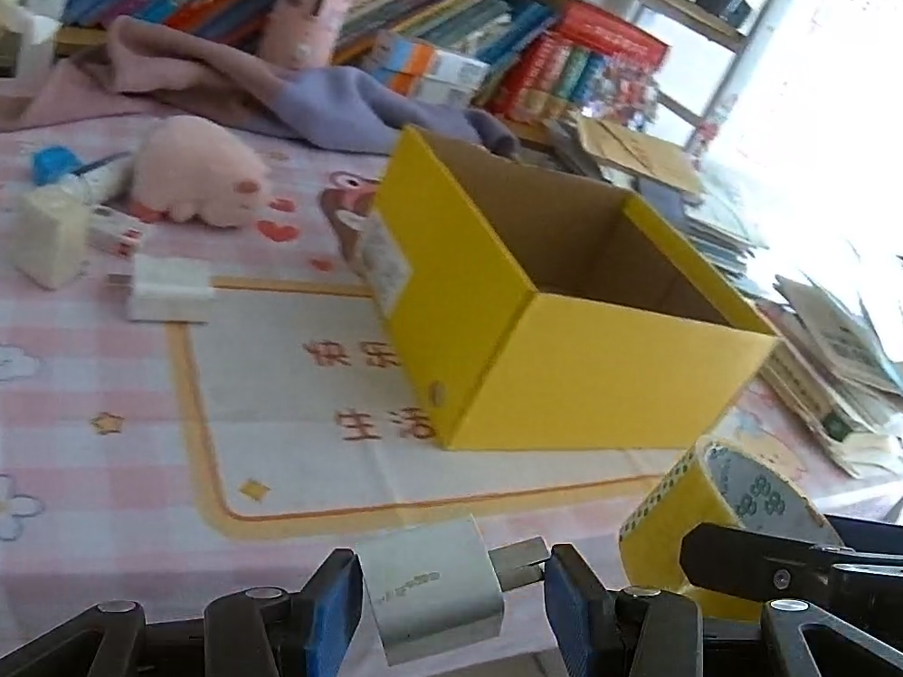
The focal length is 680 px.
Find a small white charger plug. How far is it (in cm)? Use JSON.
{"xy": [433, 588], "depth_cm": 12.8}
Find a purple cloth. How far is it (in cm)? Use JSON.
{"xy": [294, 92], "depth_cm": 61.7}
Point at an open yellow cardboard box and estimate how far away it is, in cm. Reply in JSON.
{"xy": [546, 337], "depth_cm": 36.2}
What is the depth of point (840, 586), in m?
0.13
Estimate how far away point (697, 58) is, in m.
1.13
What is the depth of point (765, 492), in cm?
23.9
